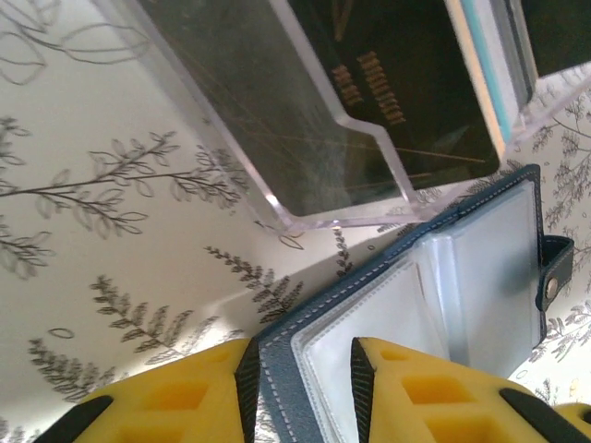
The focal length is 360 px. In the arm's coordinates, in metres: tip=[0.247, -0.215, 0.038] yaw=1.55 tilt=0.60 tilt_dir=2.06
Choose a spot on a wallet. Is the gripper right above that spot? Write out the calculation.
Wallet: pixel (460, 291)
Where the gripper would land: (275, 327)
Gap right in the picture: about 0.082 m
Gap up in the picture: about -0.004 m
Picture right, in the arm's axes = (cos(yaw), sin(yaw)) = (cos(1.55), sin(1.55)) = (0.021, 1.000)
Picture up, in the arm's axes = (-sin(yaw), cos(yaw)) = (-1.000, 0.021)
Move = gap right * picture right + gap up * picture up = 0.082 * (0.021, 1.000) + (-0.004) * (-1.000, 0.021) = (0.006, 0.082) m
Target = tip + move = (0.247, -0.215) + (0.006, 0.082) = (0.253, -0.133) m
Distance to move = sqrt(0.006^2 + 0.082^2) = 0.082 m
Lined up (within 0.02 m)? 0.082 >= 0.02, so no
